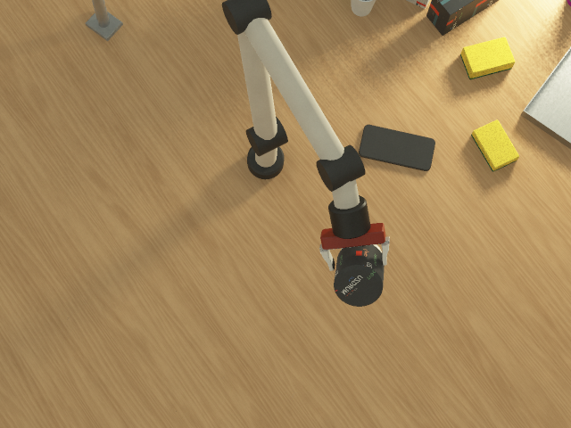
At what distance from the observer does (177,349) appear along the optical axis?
2243 mm

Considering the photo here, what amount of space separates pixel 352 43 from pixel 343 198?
25.74 inches

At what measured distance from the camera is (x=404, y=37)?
2480mm

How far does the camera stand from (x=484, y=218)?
7.722 feet

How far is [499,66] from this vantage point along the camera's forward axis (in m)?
2.429

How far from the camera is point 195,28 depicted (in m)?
2.467

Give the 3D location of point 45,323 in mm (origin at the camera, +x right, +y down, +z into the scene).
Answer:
(-495, 226, 2249)

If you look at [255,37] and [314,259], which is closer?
[255,37]

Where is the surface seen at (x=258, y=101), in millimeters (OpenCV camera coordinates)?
(-52, -215, 2078)

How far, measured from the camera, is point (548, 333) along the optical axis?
228.2 cm

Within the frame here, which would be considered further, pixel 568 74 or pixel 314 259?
pixel 568 74

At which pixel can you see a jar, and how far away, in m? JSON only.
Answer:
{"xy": [359, 275], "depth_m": 1.961}

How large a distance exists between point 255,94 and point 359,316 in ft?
1.755

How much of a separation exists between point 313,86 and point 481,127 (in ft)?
1.254

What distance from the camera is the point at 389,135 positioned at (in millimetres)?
2396

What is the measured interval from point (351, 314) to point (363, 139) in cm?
39.1

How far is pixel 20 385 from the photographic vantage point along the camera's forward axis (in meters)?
2.208

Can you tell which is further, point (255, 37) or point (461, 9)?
point (461, 9)
